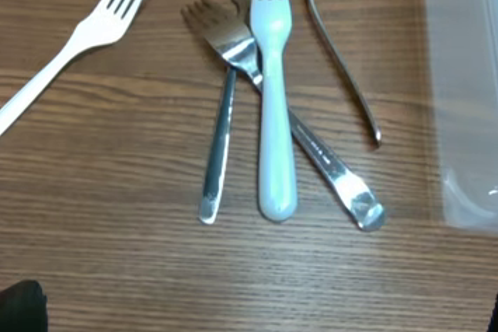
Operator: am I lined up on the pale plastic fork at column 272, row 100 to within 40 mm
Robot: Yep
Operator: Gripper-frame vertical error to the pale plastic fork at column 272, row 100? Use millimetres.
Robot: Down: 27 mm
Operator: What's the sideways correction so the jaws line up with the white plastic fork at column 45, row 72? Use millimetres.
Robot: Left: 137 mm
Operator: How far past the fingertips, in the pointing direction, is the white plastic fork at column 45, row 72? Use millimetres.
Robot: 197 mm
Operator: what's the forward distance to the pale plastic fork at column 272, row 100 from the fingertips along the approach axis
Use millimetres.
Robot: 190 mm
